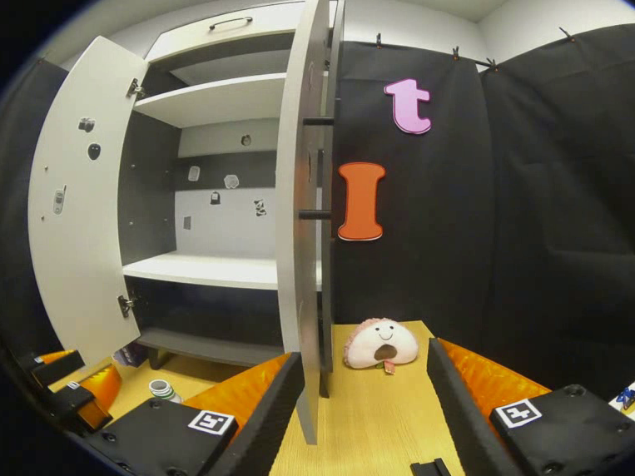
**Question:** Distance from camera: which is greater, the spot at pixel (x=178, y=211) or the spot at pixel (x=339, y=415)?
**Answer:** The spot at pixel (x=178, y=211)

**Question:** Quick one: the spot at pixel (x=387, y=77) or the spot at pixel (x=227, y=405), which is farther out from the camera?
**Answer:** The spot at pixel (x=387, y=77)

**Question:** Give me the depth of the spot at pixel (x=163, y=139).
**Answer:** About 62.2cm

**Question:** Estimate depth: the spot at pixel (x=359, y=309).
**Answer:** About 86.2cm

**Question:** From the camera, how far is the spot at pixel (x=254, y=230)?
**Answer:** About 75.6cm

